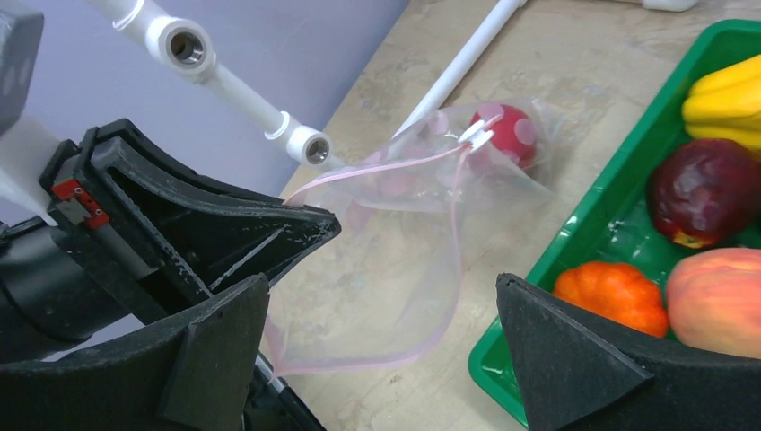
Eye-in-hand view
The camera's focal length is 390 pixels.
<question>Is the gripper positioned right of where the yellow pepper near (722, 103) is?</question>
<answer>No.</answer>
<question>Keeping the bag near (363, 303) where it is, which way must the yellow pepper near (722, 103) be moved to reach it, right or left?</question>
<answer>Left.</answer>
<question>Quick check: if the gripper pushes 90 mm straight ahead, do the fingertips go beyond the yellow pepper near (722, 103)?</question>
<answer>No.</answer>
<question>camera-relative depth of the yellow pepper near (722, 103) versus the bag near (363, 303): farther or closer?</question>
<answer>Closer.</answer>
